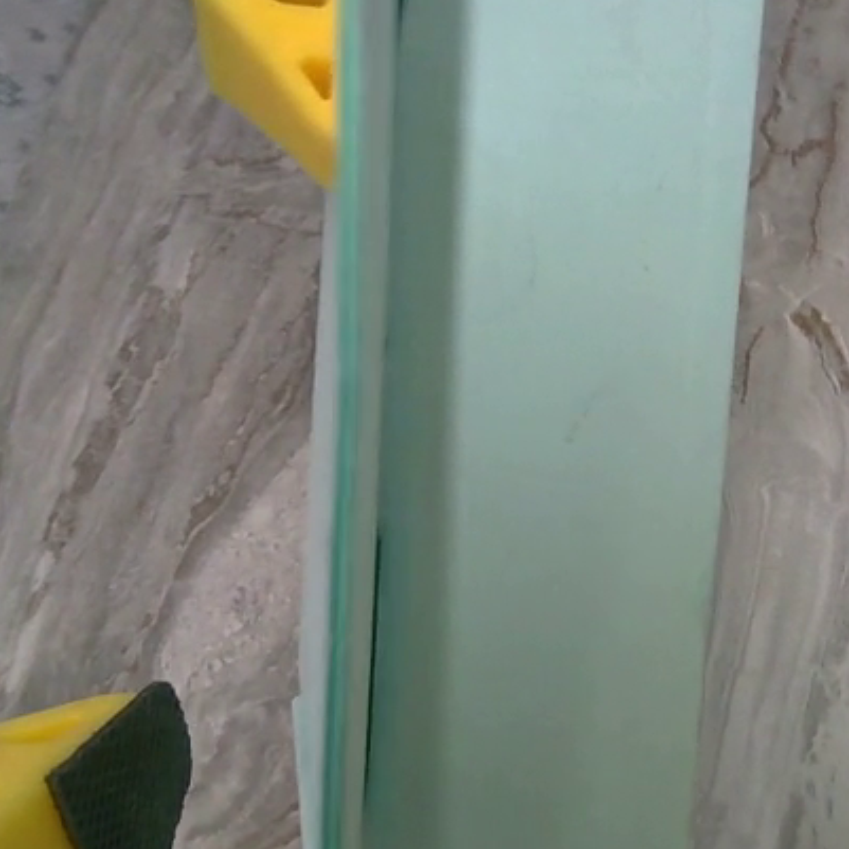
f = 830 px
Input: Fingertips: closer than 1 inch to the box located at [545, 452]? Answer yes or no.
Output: no
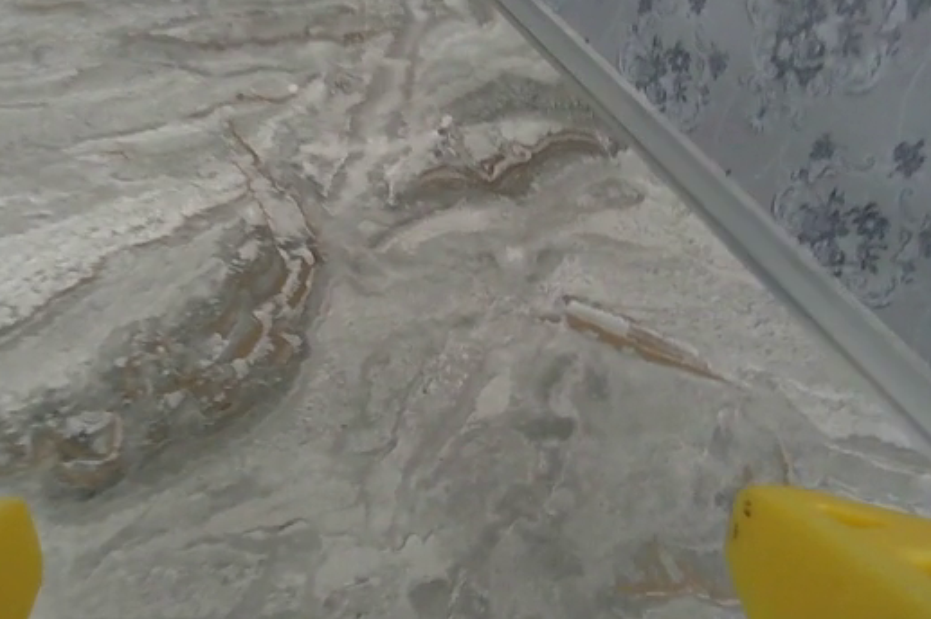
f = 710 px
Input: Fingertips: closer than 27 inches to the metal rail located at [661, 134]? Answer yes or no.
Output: yes
